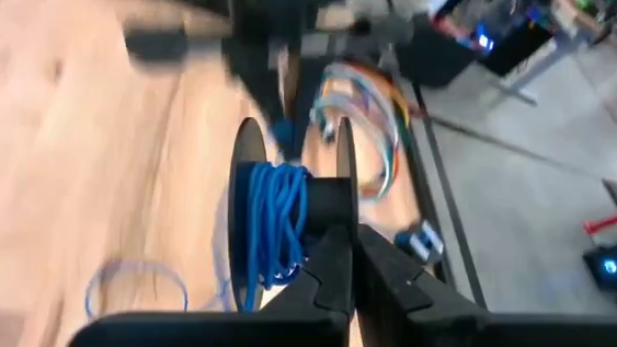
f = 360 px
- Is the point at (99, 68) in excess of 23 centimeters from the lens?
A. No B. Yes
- B
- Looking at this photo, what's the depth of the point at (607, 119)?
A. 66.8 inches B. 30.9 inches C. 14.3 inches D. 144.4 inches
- D
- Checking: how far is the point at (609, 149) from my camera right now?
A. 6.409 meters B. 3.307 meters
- B
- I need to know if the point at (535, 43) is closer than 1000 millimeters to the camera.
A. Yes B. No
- B
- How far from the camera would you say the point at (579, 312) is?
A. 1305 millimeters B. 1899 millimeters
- B
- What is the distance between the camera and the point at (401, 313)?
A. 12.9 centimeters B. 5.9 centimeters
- B
